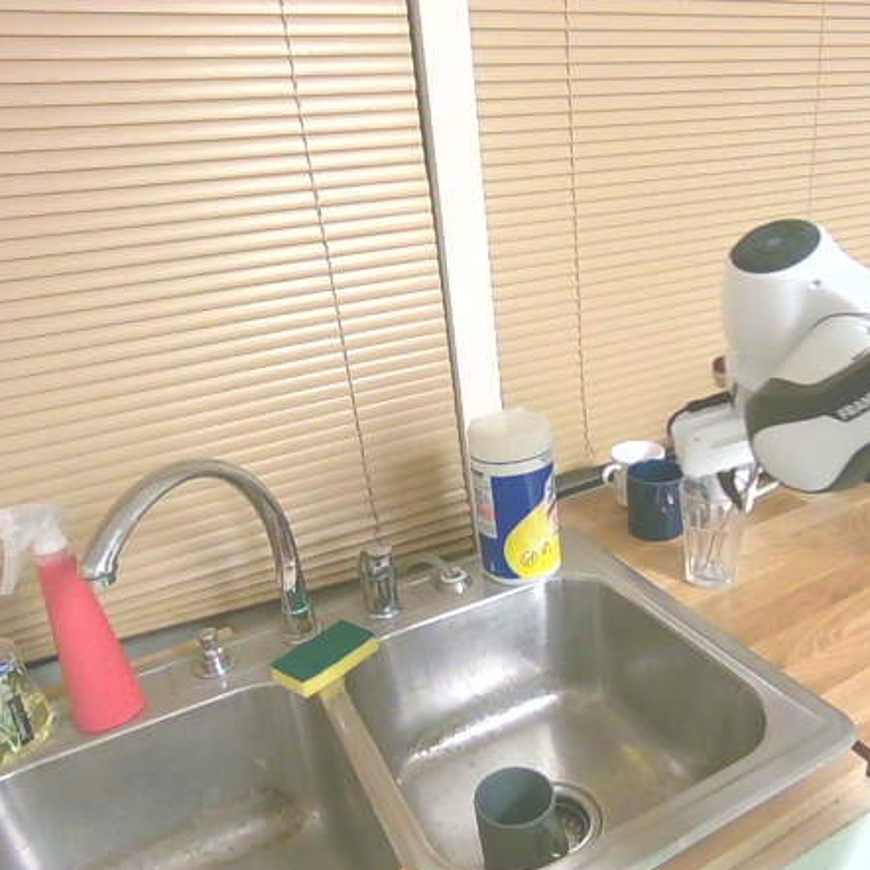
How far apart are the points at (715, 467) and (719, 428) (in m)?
0.060
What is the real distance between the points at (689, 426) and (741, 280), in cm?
17.3
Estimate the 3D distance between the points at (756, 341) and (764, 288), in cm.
5.3
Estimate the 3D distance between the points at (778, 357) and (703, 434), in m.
0.123
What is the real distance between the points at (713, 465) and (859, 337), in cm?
24.1
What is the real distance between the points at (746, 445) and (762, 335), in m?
0.166
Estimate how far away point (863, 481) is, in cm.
56.6
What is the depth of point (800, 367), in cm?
57.3
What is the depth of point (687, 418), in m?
0.744
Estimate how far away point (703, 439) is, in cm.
75.0
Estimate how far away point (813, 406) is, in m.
0.535
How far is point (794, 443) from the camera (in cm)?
55.9
